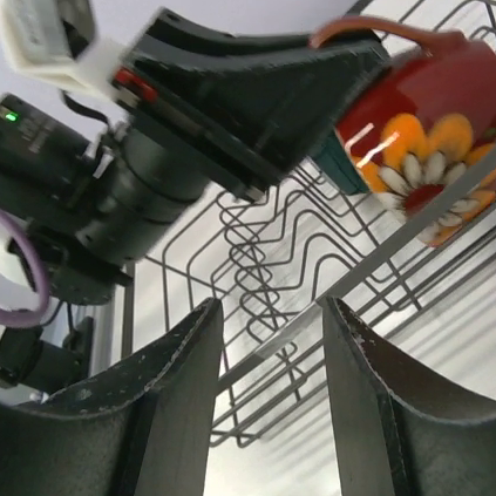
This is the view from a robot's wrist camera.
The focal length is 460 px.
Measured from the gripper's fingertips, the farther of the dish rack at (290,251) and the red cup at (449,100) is the dish rack.
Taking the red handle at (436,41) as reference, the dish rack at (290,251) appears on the left side in the photo.
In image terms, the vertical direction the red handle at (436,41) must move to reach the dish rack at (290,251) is down.
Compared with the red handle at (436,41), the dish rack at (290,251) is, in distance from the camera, farther.
